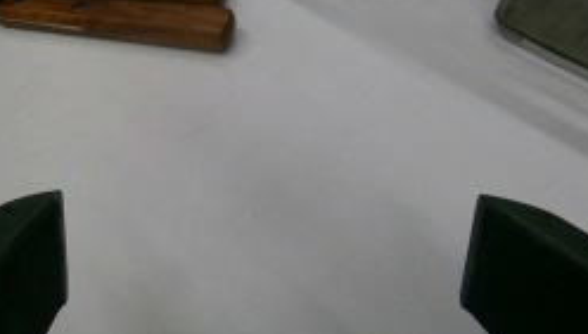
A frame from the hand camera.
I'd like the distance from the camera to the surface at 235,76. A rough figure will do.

around 18cm

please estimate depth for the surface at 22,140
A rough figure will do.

around 16cm

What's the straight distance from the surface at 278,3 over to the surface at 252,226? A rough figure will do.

around 10cm

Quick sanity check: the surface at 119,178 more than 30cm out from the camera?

no

